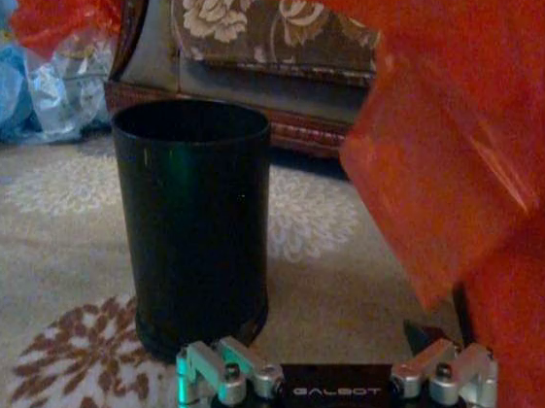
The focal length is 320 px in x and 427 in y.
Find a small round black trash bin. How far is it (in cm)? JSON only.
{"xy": [193, 155], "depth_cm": 37.6}
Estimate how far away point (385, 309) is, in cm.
62.2
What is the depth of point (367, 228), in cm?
84.7
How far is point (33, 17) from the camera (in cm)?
102.2
